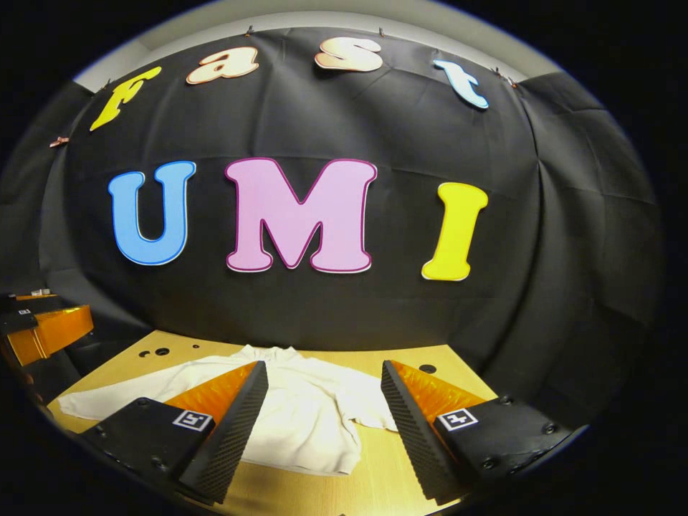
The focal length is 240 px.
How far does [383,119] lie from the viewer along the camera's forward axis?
0.517 metres

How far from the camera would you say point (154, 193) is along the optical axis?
1.450ft

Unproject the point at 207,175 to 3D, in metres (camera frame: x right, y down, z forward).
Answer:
(-0.348, -0.249, 0.488)

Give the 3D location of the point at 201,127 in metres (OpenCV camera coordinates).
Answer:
(-0.372, -0.407, 0.441)

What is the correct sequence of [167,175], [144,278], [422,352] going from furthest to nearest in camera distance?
[422,352], [144,278], [167,175]

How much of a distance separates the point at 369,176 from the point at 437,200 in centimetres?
20.8

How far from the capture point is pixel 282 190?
1.695 ft

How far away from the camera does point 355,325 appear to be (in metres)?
0.666

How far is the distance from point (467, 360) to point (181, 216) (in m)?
1.138

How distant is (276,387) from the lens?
0.476 meters

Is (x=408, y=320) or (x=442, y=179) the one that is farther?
(x=408, y=320)

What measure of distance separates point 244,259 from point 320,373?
0.407 m

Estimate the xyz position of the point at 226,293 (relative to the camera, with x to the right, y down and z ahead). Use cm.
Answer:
(-32.5, 11.2, 57.8)

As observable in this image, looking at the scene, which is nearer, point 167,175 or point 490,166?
point 167,175

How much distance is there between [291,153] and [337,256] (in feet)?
1.033

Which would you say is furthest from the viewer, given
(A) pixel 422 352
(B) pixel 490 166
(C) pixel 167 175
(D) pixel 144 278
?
(A) pixel 422 352

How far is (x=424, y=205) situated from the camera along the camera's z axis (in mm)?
591

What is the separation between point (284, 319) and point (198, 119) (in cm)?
71.0

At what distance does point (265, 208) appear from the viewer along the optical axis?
1.701ft

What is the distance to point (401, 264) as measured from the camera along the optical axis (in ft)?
2.038

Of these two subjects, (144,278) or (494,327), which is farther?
(494,327)

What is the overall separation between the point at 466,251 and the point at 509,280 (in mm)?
277

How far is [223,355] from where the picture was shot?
1.958 ft
